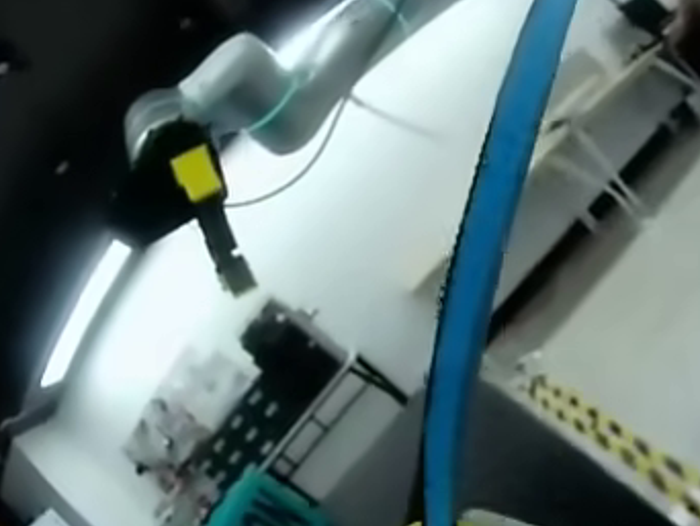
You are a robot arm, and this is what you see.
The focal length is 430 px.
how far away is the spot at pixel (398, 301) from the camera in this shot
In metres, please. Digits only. 3.0
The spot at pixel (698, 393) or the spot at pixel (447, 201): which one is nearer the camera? spot at pixel (698, 393)
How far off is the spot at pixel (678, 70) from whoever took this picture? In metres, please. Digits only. 2.5
